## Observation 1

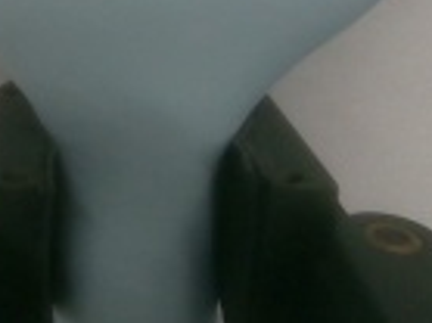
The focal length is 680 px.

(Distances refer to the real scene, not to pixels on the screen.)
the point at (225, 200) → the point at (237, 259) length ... 0.008 meters.
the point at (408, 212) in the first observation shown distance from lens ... 0.139 meters.
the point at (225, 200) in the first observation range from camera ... 0.087 meters.
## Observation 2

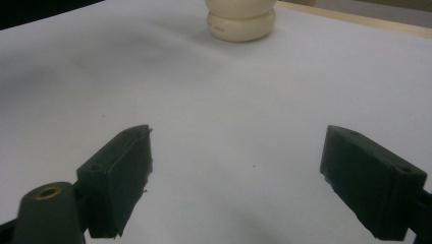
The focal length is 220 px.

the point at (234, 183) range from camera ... 0.164 meters.
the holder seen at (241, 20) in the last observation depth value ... 0.297 meters.
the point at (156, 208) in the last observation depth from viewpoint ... 0.154 meters.
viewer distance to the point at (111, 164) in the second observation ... 0.064 meters.
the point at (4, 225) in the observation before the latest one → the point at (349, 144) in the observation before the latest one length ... 0.077 meters.
